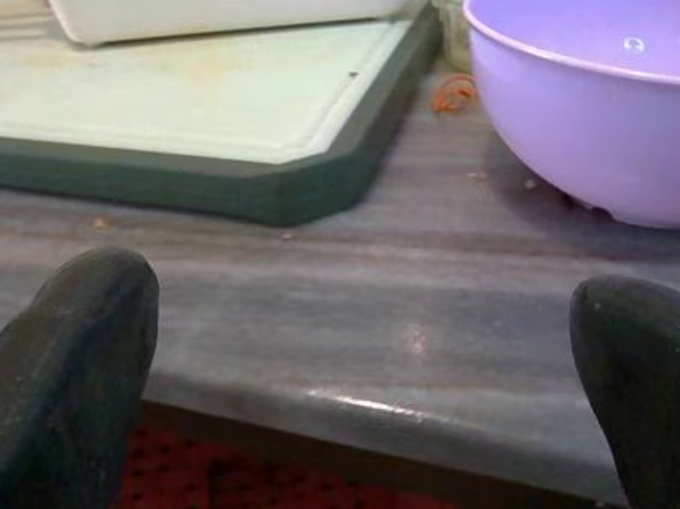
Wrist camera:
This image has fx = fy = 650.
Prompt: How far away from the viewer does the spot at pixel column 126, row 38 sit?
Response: 0.343 metres

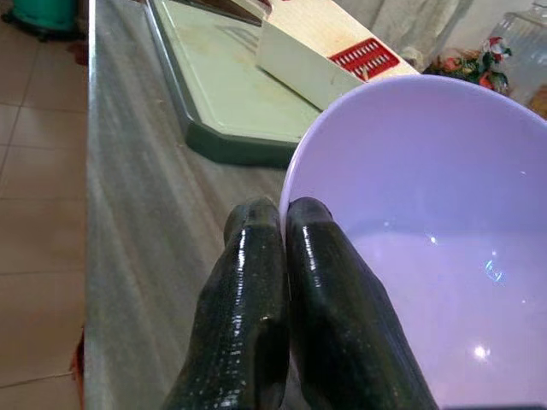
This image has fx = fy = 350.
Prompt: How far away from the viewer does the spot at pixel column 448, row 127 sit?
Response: 0.143 metres

